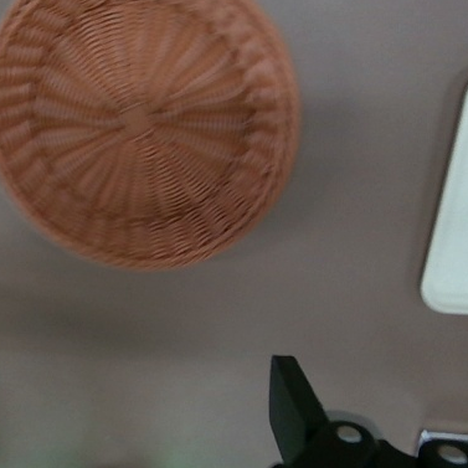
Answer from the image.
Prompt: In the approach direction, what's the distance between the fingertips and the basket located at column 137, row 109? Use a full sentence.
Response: The approach depth from the fingertips to the basket is about 336 millimetres.

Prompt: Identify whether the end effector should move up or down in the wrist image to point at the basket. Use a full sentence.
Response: Aiming the end effector at the basket requires, in the camera image, a move up.

